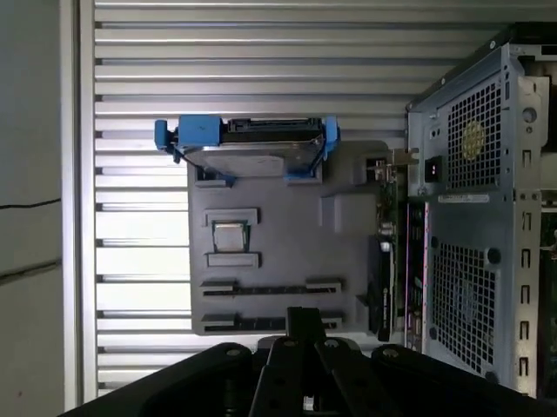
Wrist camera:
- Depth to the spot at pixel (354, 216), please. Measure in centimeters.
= 23.1
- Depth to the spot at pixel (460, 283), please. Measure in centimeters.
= 26.4
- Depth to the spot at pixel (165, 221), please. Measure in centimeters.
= 37.3
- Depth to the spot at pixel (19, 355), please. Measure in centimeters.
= 116.0
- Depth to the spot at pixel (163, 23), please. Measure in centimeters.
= 37.1
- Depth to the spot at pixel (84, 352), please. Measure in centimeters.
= 37.3
